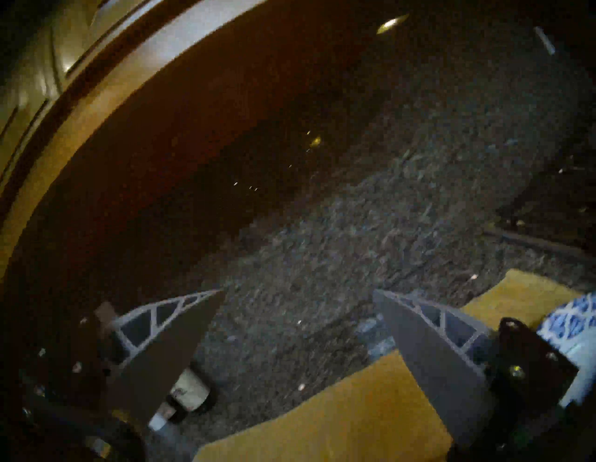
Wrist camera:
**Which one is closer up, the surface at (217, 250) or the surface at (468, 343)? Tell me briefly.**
The surface at (468, 343), I think.

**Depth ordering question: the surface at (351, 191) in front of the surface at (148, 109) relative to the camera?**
no

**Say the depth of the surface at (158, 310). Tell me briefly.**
0.077 metres.

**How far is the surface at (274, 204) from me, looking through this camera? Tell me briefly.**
Roughly 0.479 metres.

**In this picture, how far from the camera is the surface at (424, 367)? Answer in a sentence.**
Its depth is about 0.071 metres.

